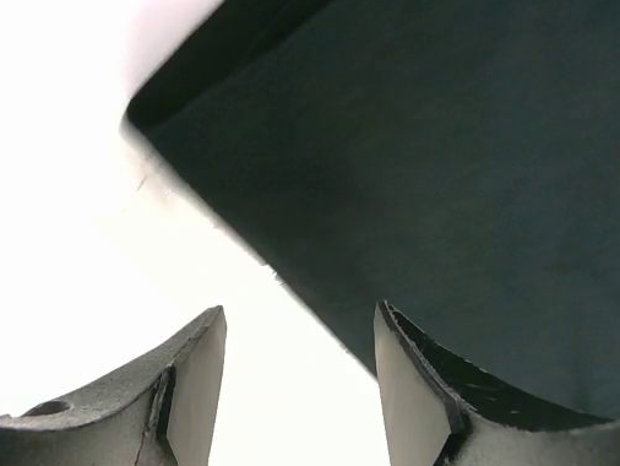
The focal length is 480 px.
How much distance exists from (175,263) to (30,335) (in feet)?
0.167

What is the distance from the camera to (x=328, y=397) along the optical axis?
233mm

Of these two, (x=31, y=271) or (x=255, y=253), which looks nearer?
(x=31, y=271)

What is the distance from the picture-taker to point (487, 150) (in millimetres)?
189

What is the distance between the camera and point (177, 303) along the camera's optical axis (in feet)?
0.547

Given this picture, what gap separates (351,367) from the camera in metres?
0.228

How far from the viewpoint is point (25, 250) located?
13.5cm

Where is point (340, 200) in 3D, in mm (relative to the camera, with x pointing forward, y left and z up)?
(170, -10, 11)

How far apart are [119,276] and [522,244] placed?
7.15 inches

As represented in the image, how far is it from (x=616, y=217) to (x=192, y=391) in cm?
24.1

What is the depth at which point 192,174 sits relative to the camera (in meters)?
0.144

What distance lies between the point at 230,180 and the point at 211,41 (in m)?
0.041

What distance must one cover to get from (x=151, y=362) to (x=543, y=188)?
187mm

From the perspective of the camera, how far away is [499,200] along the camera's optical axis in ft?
0.684

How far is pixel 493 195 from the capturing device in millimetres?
205

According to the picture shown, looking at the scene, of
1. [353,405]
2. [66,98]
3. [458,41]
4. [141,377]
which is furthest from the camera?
[353,405]

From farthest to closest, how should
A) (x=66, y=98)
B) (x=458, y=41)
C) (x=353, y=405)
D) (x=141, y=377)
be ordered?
(x=353, y=405), (x=458, y=41), (x=66, y=98), (x=141, y=377)

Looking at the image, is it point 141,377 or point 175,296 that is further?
point 175,296

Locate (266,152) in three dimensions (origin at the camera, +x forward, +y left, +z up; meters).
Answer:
(0.150, 0.013, 0.025)

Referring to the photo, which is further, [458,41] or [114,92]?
[458,41]

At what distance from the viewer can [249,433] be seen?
0.222 metres

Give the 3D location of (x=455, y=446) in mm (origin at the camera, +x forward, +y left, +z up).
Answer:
(70, -22, -32)

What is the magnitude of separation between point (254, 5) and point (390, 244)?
103 mm
